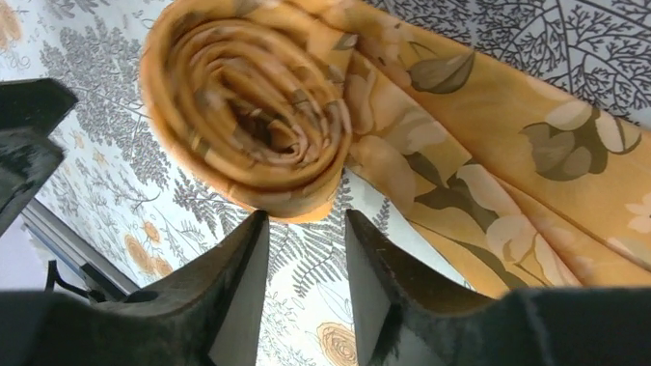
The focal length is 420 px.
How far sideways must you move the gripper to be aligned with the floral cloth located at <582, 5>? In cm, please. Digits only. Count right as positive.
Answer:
+6.1
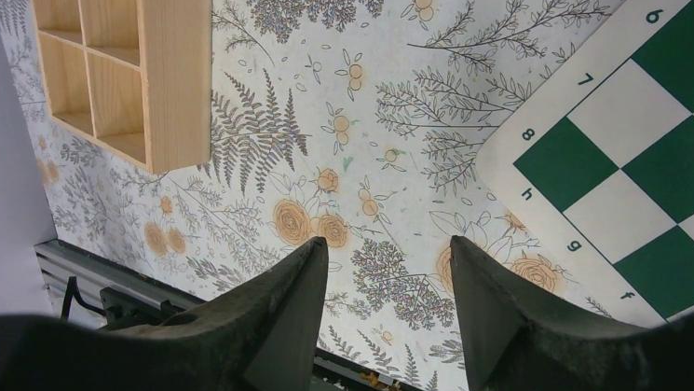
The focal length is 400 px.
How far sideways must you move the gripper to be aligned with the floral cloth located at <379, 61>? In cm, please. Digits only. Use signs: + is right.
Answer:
-0.6
